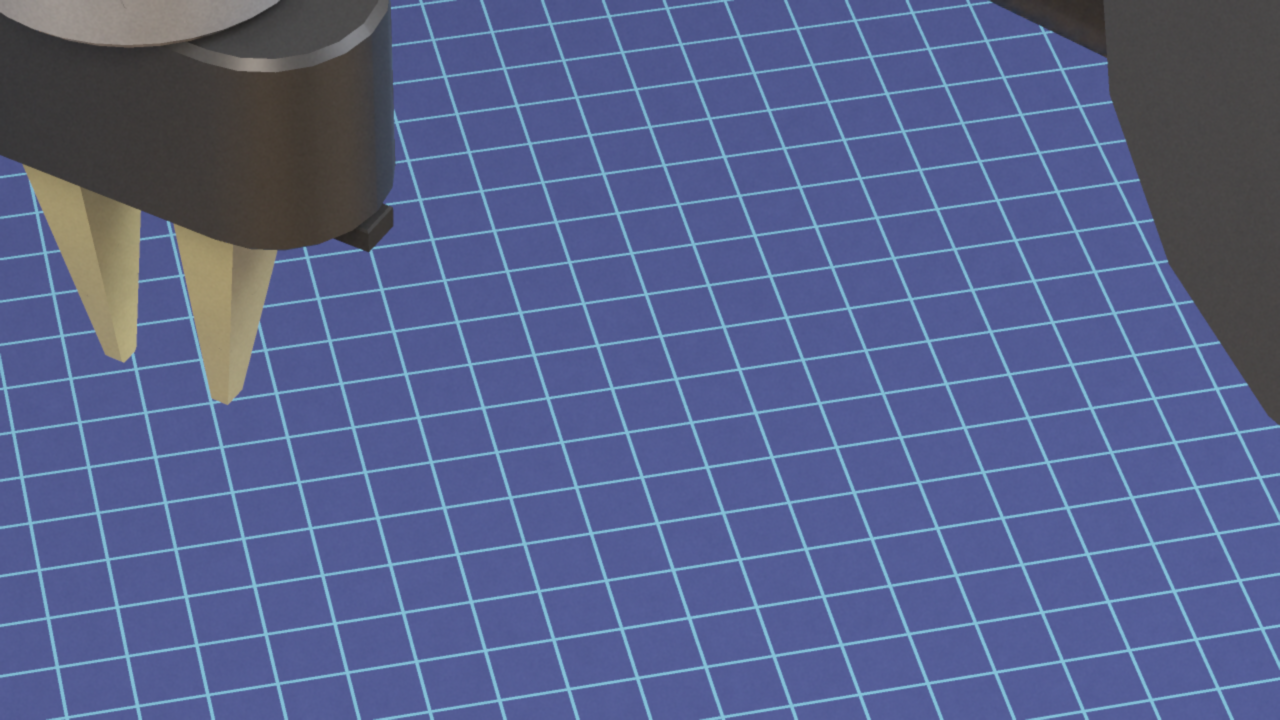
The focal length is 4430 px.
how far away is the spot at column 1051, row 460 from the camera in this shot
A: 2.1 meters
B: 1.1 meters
A: 2.1 meters
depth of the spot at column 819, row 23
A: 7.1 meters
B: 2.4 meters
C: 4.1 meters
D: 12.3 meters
B: 2.4 meters
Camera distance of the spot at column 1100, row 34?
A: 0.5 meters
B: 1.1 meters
A: 0.5 meters
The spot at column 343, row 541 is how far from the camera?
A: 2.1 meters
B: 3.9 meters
A: 2.1 meters
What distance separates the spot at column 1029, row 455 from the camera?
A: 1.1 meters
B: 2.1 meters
B: 2.1 meters
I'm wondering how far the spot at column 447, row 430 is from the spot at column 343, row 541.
0.1 meters.
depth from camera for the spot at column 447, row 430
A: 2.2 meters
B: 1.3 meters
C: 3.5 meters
A: 2.2 meters
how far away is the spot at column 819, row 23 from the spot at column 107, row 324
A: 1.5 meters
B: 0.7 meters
A: 1.5 meters
